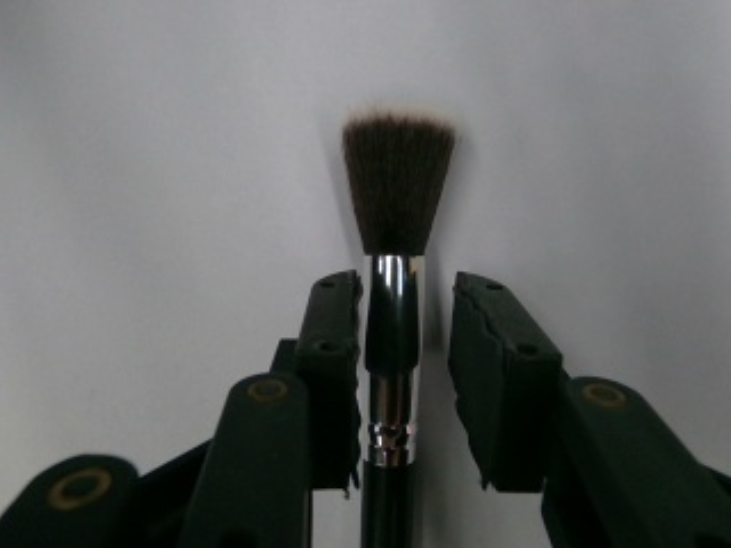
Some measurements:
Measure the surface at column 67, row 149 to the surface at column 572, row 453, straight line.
0.127 m
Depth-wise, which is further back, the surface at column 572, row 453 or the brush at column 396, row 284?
The brush at column 396, row 284
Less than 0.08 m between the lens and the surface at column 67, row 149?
Nope
